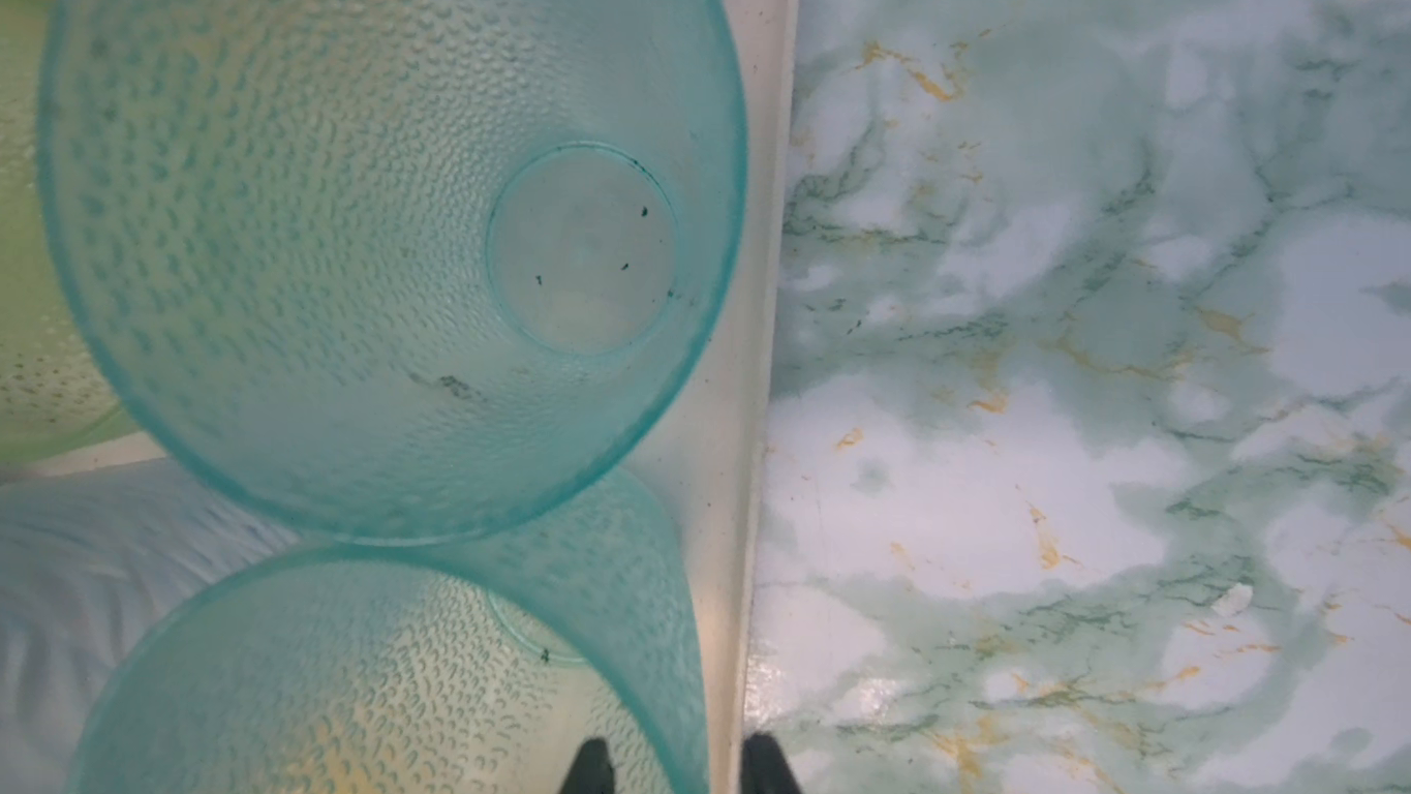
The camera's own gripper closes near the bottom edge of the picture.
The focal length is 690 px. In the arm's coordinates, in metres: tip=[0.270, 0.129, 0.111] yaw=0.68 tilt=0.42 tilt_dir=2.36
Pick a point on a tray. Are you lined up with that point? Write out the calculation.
Tray: at (764, 97)
Spot straight below the gripper: (681, 554)
Offset right in the picture ≈ 0.021 m
Offset up in the picture ≈ 0.114 m
Picture right, in the arm's axes = (cos(yaw), sin(yaw)) = (cos(0.68), sin(0.68)) = (0.778, 0.629)
Picture up, in the arm's axes = (-sin(yaw), cos(yaw)) = (-0.629, 0.778)
Move = offset right · picture right + offset up · picture up = 0.021 · (0.778, 0.629) + 0.114 · (-0.629, 0.778) = (-0.055, 0.102) m
Target = tip + move = (0.270, 0.129) + (-0.055, 0.102) = (0.215, 0.231) m
Distance to move = √((-0.055)² + 0.102²) = 0.116 m
Lined up (within 0.02 m)? 0.116 ≥ 0.02, so no
